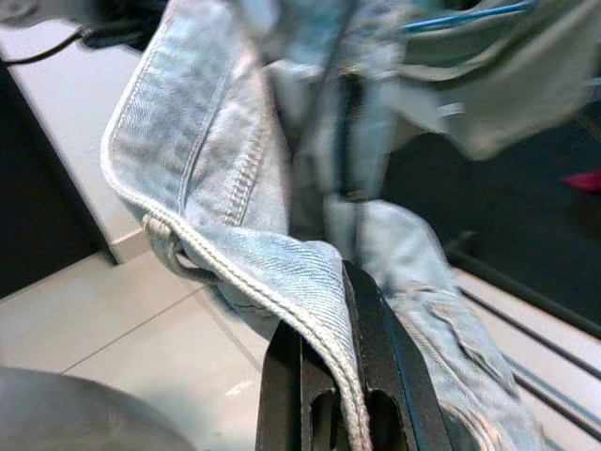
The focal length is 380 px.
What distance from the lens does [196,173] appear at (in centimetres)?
12.1

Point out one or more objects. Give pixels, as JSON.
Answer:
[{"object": "waistband", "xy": [234, 244]}]

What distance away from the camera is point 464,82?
0.512 metres

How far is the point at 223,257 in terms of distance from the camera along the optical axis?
76mm

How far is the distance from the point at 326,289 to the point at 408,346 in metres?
0.019

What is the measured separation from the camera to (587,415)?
0.723 meters

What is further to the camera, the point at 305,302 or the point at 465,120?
the point at 465,120

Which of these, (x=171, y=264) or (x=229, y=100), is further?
(x=229, y=100)

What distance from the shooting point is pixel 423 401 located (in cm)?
6.3

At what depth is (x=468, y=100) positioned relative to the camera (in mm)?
518

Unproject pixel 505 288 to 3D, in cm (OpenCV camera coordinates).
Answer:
(53.2, 18.4, 96.6)

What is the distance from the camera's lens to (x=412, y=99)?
0.536 m

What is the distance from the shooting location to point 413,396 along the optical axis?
0.063m

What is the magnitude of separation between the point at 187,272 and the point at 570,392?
3.107 feet

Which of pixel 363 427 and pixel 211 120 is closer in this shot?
pixel 363 427

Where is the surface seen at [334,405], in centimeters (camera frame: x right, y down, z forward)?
(0.6, 3.2, 6.3)
